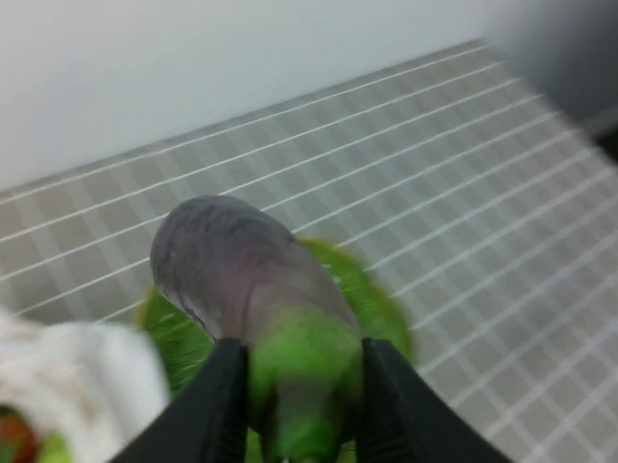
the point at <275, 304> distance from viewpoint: 110 millimetres
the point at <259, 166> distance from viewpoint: 680 millimetres
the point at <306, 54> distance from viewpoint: 704 millimetres
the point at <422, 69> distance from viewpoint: 921 millimetres
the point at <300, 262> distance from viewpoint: 125 millimetres
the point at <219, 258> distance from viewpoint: 134 millimetres
